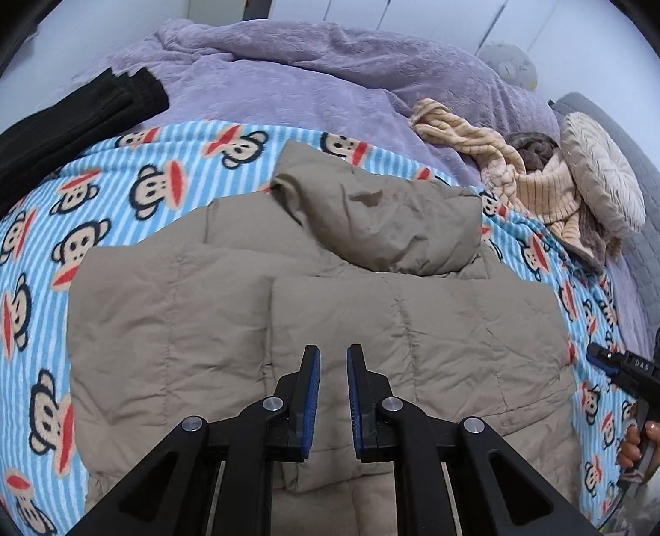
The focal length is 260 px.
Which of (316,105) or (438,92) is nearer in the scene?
(316,105)

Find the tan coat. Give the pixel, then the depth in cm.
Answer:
(417,335), 18.2 cm

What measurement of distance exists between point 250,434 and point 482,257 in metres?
0.31

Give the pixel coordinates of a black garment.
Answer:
(75, 116)

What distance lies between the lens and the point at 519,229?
371mm

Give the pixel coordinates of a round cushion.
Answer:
(601,181)

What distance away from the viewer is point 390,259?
8.99 inches

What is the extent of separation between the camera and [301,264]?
19.5 centimetres

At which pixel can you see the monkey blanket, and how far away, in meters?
[117,198], 0.211 meters

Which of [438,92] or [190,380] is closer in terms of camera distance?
[190,380]

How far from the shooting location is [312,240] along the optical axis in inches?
8.63

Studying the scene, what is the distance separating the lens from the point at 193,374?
5.16 inches

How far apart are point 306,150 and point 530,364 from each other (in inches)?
12.22

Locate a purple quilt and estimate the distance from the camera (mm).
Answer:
[288, 65], 563 mm

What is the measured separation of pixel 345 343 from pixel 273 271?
2.73 inches

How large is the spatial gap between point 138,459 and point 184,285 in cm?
11.9

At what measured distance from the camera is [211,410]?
12.4cm

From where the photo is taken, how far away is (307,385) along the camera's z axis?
84 mm

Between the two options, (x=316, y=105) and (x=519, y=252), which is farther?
(x=316, y=105)

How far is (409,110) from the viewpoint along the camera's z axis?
54.1 cm

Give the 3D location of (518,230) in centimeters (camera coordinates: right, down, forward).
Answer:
(32.7, -7.1, 37.3)

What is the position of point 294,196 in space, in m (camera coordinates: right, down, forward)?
(-0.031, -0.062, 0.221)
